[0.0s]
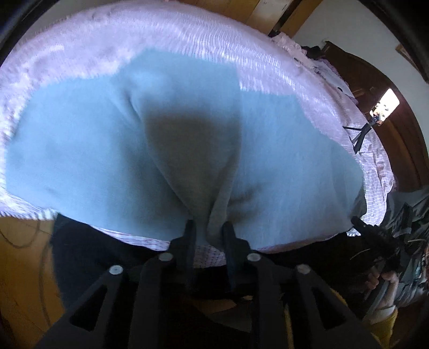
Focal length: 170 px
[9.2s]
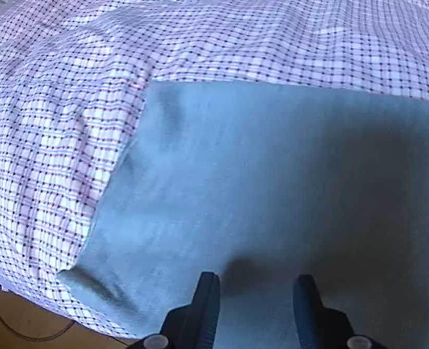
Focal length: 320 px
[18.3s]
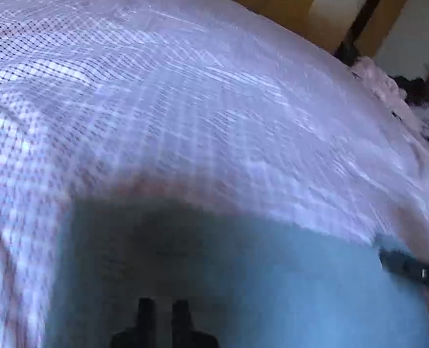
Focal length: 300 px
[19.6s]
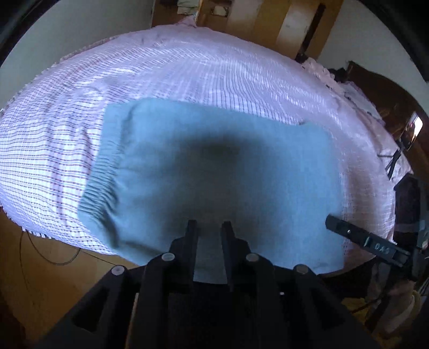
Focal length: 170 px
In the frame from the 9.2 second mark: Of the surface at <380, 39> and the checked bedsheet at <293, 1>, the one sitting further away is the checked bedsheet at <293, 1>.
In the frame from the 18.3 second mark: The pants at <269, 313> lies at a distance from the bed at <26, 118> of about one hundred eighty-six millimetres.
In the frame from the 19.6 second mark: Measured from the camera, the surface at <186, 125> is one hundred sixty-nine millimetres away.
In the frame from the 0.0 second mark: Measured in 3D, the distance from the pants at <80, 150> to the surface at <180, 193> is one hundred two millimetres.
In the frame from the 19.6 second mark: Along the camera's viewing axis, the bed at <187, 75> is two hundred forty-two millimetres out.
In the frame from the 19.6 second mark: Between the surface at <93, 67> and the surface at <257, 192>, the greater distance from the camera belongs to the surface at <93, 67>.
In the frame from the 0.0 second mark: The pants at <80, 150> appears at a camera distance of one hundred twelve millimetres.
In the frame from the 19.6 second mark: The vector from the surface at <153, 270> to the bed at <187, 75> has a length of two hundred eighty-eight millimetres.
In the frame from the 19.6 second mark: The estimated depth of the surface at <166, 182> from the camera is one hundred forty-five millimetres.
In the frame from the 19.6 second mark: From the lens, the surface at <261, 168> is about one hundred seventy millimetres away.
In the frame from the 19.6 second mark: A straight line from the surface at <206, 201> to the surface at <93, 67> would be three hundred fifty-six millimetres long.
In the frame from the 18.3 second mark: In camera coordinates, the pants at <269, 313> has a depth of one hundred thirty-four millimetres.
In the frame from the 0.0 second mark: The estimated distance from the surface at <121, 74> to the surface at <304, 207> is two hundred eighty-four millimetres.
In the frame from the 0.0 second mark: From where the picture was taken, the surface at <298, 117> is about two hundred twenty-seven millimetres away.
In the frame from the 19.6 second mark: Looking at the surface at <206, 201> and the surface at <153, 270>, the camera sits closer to the surface at <153, 270>.
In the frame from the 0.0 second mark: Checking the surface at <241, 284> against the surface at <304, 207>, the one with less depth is the surface at <241, 284>.
